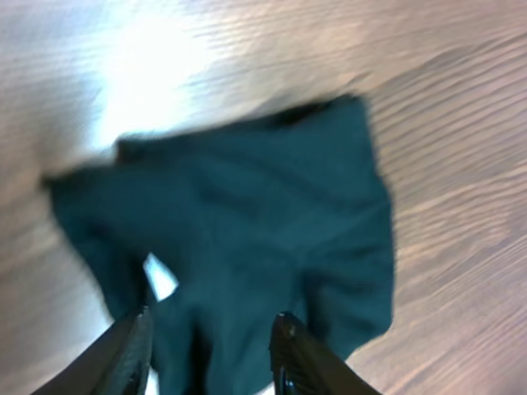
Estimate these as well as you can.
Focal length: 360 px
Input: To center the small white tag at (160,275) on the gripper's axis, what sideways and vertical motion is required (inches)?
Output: The gripper should go 1.3 in to the left and 2.9 in down.
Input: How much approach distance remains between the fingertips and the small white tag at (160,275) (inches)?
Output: Close to 4.4 in.
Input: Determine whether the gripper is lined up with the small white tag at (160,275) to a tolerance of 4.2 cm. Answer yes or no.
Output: No.
